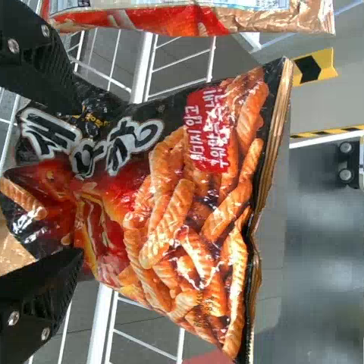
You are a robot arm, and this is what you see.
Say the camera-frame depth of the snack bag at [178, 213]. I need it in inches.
5.6
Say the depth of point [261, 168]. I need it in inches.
5.5
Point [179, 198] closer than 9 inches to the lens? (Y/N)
Y
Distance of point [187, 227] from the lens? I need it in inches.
5.5
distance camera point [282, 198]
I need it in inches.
37.6
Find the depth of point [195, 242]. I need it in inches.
5.4
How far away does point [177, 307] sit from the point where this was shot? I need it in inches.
5.5
